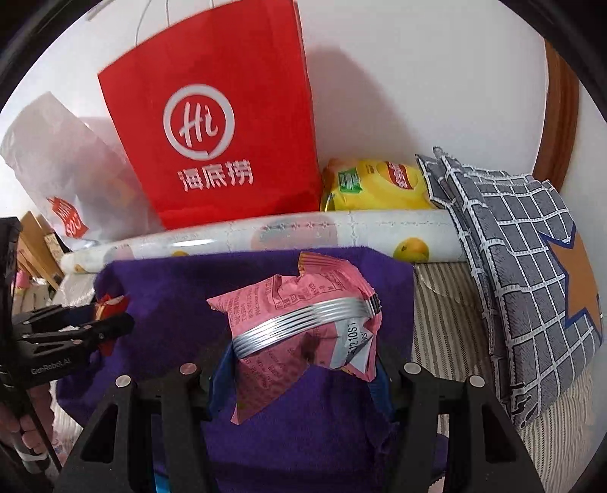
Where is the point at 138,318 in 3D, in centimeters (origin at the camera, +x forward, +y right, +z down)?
(22.0, -18.7, 6.4)

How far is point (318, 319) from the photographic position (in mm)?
79

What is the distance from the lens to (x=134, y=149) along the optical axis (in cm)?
20.4

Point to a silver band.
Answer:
[299,315]

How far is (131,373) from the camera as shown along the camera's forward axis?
0.176 metres

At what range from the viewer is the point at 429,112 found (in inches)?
9.98

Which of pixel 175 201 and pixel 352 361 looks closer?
pixel 352 361

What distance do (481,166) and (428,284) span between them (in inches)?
11.16

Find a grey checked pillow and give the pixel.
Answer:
(524, 242)

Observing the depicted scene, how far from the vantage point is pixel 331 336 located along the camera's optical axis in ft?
0.262

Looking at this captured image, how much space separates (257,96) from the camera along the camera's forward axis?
0.543ft

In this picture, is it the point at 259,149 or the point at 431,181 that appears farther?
the point at 431,181

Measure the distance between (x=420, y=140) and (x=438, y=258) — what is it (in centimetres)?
20.3

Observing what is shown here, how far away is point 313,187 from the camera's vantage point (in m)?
0.242

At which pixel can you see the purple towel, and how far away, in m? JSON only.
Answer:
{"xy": [182, 292], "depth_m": 0.238}

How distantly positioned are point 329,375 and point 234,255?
0.142m

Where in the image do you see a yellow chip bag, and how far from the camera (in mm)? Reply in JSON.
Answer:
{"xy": [376, 186], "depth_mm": 262}

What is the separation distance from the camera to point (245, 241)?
227 mm

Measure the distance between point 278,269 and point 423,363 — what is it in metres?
0.160

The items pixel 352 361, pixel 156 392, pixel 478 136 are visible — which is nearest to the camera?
pixel 156 392

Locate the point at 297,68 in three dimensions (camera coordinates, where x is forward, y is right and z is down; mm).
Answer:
(142, -1, -161)
